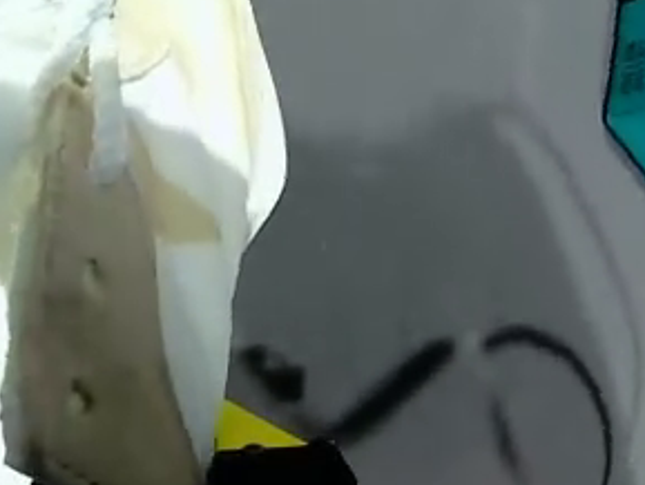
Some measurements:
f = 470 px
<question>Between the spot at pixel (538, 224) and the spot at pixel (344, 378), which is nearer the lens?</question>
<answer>the spot at pixel (344, 378)</answer>
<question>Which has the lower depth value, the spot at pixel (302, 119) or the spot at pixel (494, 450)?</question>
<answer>the spot at pixel (302, 119)</answer>
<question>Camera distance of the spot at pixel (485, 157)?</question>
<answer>25.9 cm</answer>
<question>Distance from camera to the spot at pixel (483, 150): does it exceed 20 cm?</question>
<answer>yes</answer>
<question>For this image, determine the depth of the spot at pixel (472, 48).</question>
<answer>25.7 cm</answer>
